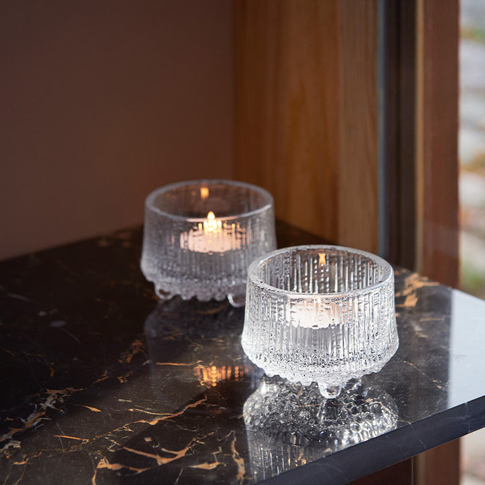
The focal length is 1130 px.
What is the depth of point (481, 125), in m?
0.758
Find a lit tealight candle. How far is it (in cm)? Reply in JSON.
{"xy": [212, 236], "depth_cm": 67.3}
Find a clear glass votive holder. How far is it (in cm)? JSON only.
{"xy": [320, 314], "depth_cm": 55.5}
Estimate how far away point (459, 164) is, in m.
0.776
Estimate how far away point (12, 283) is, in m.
0.753
